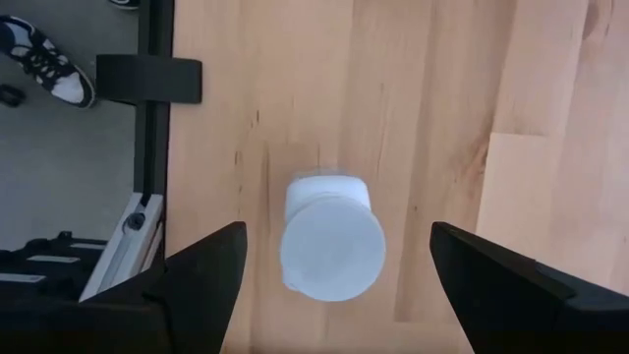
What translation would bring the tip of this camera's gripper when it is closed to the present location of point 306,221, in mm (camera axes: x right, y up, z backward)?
(-12, 4, -4)

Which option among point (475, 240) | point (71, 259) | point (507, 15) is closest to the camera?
point (475, 240)

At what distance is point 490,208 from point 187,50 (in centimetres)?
20.9

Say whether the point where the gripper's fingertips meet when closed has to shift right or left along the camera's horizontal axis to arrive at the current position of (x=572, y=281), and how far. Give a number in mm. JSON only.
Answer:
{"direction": "right", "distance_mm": 43}

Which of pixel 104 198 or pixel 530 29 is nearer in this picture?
pixel 530 29

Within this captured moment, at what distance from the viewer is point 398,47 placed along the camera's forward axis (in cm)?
18.8

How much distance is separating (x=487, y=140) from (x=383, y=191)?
0.234 feet

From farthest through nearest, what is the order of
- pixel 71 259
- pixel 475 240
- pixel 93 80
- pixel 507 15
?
pixel 93 80, pixel 71 259, pixel 507 15, pixel 475 240

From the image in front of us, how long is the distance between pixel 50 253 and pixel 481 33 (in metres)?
0.43

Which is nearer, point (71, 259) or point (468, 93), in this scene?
point (468, 93)

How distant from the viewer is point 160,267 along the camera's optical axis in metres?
0.07

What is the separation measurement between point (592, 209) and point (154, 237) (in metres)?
0.27

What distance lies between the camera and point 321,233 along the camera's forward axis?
0.372 feet

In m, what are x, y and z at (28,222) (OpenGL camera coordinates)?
(-0.930, -0.141, -1.033)

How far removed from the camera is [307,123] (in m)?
0.19

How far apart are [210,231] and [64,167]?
3.582ft

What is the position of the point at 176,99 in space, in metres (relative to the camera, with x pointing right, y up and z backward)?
(-0.077, 0.046, -0.182)

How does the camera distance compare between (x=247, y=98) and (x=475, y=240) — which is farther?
(x=247, y=98)

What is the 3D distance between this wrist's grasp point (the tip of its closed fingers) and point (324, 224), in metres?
0.008

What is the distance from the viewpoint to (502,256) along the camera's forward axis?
3.04 inches

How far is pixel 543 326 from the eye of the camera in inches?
2.42

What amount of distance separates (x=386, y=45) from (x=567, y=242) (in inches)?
6.71

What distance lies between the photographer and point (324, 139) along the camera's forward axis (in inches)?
7.61

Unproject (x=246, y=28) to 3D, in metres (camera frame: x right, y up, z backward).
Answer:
(-0.038, 0.089, -0.185)

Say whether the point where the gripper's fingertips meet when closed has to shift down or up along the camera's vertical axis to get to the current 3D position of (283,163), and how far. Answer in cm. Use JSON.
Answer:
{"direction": "up", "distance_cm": 2.8}

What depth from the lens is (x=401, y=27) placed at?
0.19 metres

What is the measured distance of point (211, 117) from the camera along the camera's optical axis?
0.19 metres
